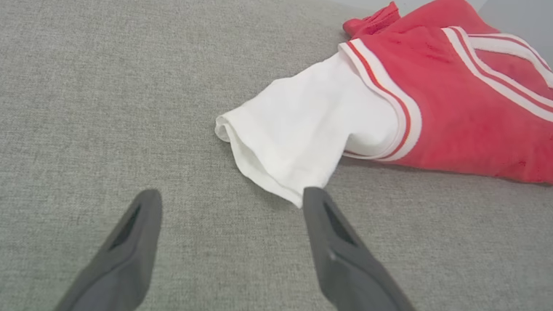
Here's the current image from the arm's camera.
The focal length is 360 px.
Prompt: Need depth of point [71, 123] from the camera. No need to be exact. Say it as you would aloud.
Response: One hundred eighty-nine millimetres

Prompt: How far does point [373, 275] lie from the point of view of this shot? No need to be exact. Say it as you would aloud.
Response: Seventy-nine millimetres

Prompt: Check which of the garment @ [464, 105] and point [286, 32] is farther from the camera.
Response: Point [286, 32]

